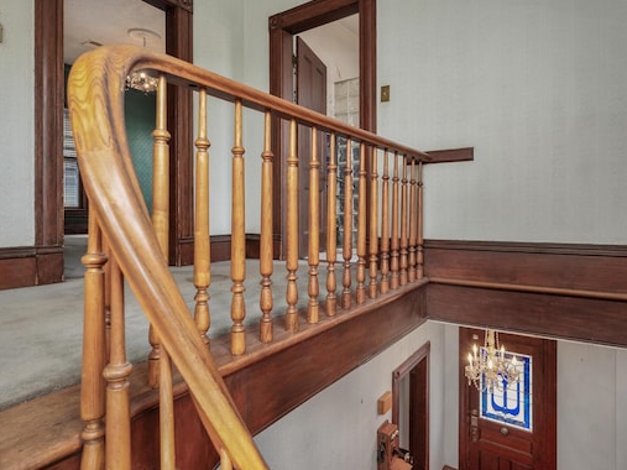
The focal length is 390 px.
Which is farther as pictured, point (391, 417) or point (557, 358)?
point (557, 358)

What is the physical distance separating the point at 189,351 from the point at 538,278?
7.63 ft

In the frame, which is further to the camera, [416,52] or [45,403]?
[416,52]

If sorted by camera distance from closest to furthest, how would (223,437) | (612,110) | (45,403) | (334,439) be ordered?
(223,437)
(45,403)
(612,110)
(334,439)

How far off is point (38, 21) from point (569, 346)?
5.61 metres

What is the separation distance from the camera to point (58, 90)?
227 centimetres

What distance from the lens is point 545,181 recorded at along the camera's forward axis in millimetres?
2358

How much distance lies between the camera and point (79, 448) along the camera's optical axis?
679mm

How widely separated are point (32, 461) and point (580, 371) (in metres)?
5.31

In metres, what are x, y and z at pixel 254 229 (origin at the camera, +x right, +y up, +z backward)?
(-0.54, 0.04, -3.57)

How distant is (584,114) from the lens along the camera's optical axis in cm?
225

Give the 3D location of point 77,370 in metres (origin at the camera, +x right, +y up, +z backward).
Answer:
(-0.58, -0.33, -0.94)

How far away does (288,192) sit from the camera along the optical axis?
140 cm

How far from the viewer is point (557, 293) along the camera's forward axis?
2.27 m

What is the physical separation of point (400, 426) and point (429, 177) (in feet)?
11.9

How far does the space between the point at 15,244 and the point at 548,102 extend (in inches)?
123

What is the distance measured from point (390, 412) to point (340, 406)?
1.05m

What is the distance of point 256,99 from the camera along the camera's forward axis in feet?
3.88

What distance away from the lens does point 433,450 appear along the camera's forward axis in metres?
4.73

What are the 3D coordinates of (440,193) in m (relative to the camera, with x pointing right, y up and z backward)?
(0.88, 0.28, -2.72)

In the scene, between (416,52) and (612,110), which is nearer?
(612,110)

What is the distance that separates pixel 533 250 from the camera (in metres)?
2.37

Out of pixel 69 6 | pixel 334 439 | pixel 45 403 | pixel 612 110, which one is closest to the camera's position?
pixel 45 403
